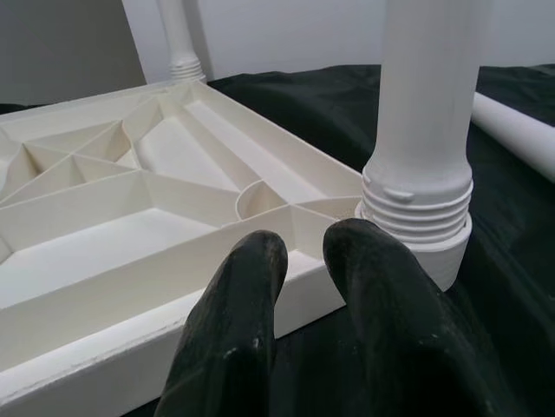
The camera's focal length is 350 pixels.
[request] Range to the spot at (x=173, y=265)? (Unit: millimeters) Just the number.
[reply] 161
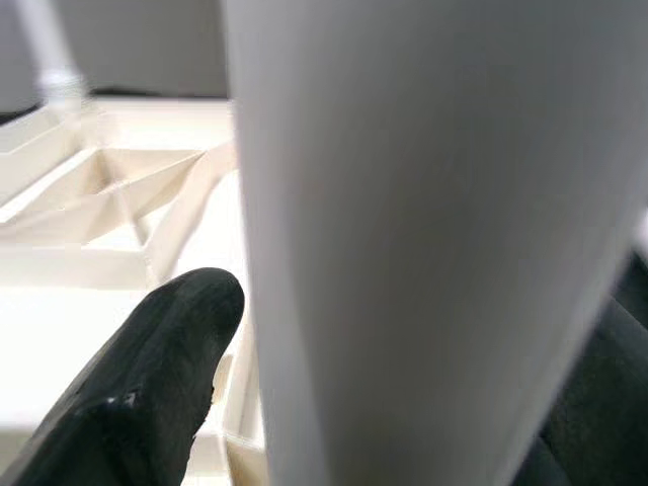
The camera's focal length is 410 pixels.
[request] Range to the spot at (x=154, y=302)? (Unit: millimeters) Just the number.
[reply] 73
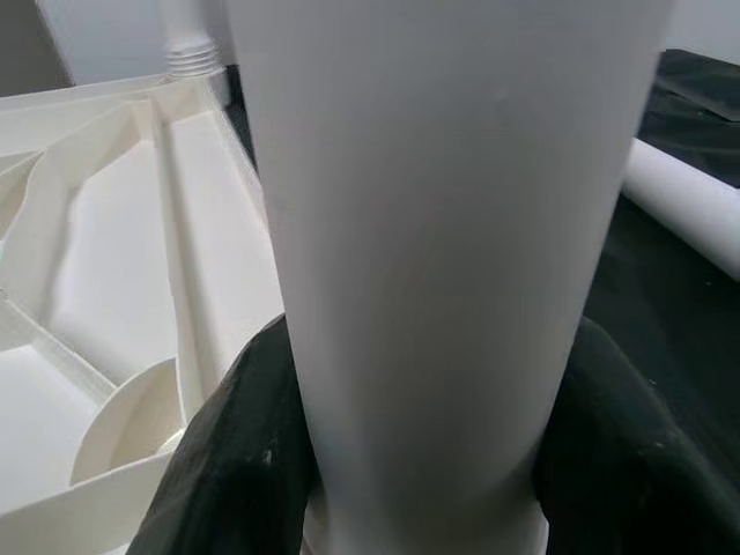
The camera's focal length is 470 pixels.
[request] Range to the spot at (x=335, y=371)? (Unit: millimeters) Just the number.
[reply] 57
